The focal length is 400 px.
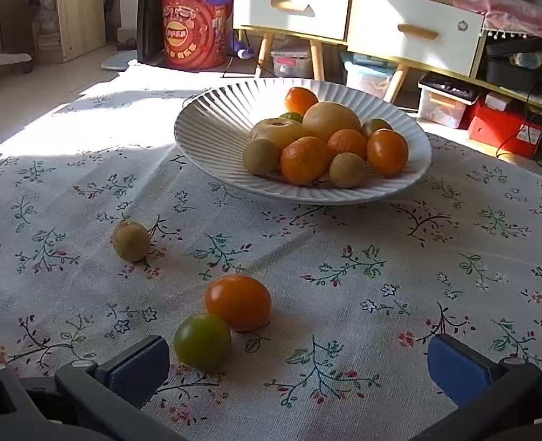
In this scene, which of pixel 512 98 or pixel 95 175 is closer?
pixel 95 175

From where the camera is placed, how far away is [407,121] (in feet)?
1.121

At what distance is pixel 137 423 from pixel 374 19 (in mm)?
1189

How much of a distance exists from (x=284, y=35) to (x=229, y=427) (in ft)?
4.135

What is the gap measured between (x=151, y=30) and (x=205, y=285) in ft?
4.536

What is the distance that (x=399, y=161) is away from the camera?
27.5cm

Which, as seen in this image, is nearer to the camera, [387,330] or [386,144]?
[387,330]

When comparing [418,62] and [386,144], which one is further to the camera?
[418,62]

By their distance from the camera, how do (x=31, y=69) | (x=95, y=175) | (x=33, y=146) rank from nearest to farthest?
(x=95, y=175) → (x=33, y=146) → (x=31, y=69)

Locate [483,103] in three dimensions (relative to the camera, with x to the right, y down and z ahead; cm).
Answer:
(62.8, -36.1, 104.8)

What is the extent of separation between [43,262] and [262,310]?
15.5cm

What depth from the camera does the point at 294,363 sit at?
19.5cm

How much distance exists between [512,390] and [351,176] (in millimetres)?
212

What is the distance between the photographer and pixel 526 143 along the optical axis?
1.033m

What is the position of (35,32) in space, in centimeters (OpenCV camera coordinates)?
(-114.5, -91.8, 154.0)

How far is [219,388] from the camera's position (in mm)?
187

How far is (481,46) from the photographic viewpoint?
939 millimetres

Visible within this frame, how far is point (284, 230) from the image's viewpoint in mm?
275

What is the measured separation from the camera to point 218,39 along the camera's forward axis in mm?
1377

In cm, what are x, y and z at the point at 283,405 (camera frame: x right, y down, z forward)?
(0.5, 8.7, 17.6)

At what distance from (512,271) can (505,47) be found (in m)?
0.955

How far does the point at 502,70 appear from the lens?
938 mm

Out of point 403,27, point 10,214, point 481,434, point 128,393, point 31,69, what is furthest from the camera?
point 31,69
